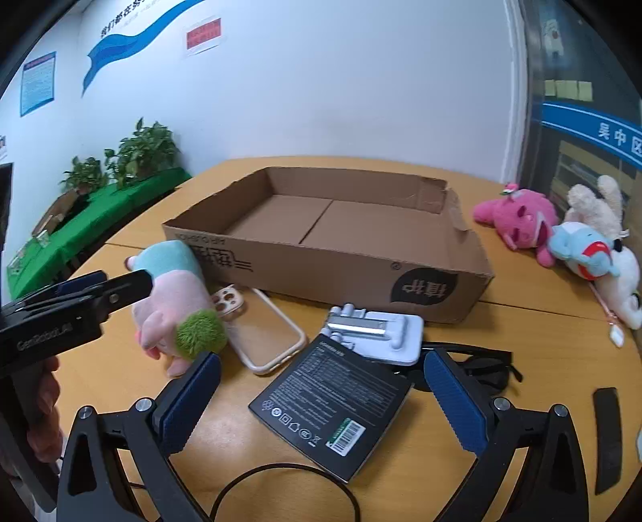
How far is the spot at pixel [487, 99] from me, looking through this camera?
It's 24.6 in away.

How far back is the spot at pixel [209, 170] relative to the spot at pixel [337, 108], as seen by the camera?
The spot at pixel [209, 170] is farther by 7.0 in.

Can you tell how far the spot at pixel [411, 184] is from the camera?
Approximately 20.8 in.

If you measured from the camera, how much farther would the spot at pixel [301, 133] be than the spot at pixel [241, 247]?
By about 26.4 in.

